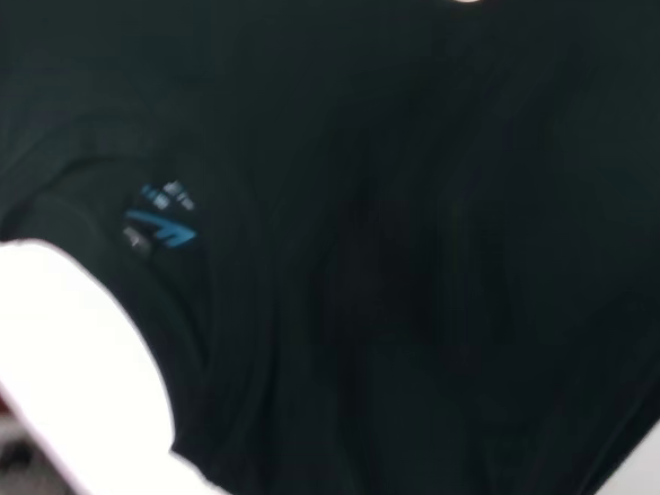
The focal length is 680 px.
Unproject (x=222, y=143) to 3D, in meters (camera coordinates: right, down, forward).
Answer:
(-0.047, -0.045, 0.300)

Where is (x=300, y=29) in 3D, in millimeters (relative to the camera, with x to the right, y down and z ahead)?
(-12, -90, 285)

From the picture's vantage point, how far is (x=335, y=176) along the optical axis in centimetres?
27.0

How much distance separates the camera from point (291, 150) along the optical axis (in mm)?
283

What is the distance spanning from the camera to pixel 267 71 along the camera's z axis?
29.1 centimetres

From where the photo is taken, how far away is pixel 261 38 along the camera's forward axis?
29.4 cm

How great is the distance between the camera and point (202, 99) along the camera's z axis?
307mm

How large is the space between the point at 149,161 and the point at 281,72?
7.8cm

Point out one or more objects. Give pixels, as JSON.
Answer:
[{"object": "small blue label", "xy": [159, 223]}]

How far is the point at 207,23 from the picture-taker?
0.308m

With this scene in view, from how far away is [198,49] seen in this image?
12.19 inches

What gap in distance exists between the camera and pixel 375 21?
269mm
